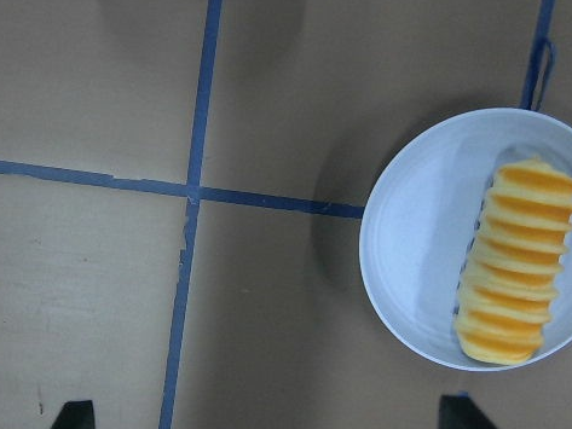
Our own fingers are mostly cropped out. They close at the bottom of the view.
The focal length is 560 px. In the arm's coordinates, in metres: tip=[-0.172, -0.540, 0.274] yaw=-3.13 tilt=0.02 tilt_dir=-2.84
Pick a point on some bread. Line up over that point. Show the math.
Bread: at (512, 278)
Where the gripper would land: (233, 242)
Offset right in the image ≈ 0.197 m
Offset up in the image ≈ -0.024 m
Image right, in the arm's axes = (cos(yaw), sin(yaw)) = (cos(-3.13), sin(-3.13)) = (-1.000, -0.012)
Image up, in the arm's axes = (-sin(yaw), cos(yaw)) = (0.012, -1.000)
Move = offset right * image right + offset up * image up = 0.197 * (-1.000, -0.012) + (-0.024) * (0.012, -1.000) = (-0.197, 0.022) m
New position = tip + move = (-0.172, -0.540) + (-0.197, 0.022) = (-0.369, -0.518) m
Distance to move = sqrt((-0.197)^2 + 0.022^2) = 0.198 m
Lined up before the move (within 0.02 m)? 0.198 >= 0.02, so no
